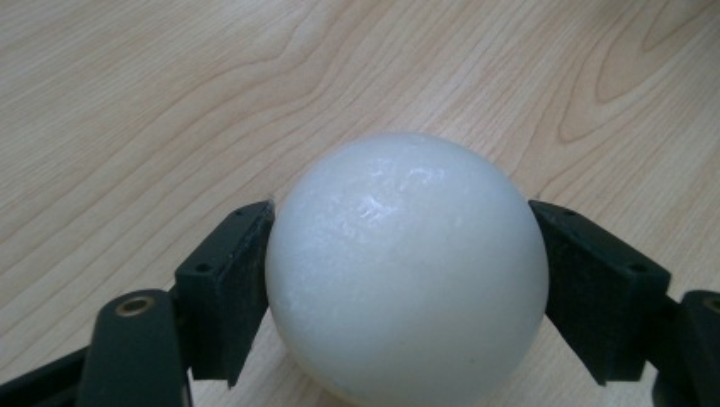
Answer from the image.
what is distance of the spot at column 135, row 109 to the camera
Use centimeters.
15.4

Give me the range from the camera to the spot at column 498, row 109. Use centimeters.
15.6

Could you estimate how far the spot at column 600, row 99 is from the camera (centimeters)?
15.8

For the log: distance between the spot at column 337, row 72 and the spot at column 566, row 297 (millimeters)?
125

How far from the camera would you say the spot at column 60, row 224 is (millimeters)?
137

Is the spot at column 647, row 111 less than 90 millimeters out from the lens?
No

